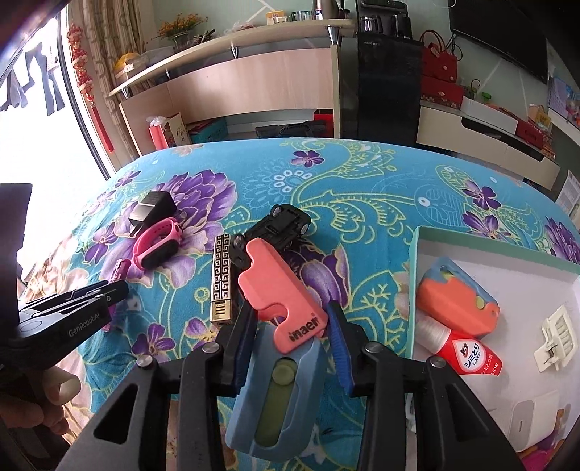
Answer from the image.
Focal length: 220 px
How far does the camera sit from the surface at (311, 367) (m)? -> Roughly 0.094m
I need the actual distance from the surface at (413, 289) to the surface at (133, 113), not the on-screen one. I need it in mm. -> Roughly 1591mm
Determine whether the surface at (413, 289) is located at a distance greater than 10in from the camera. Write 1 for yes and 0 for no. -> 0
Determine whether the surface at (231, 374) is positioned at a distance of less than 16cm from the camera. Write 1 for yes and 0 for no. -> 1
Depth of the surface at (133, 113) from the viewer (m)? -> Roughly 0.933m
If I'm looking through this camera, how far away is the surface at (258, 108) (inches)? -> Roughly 48.0in
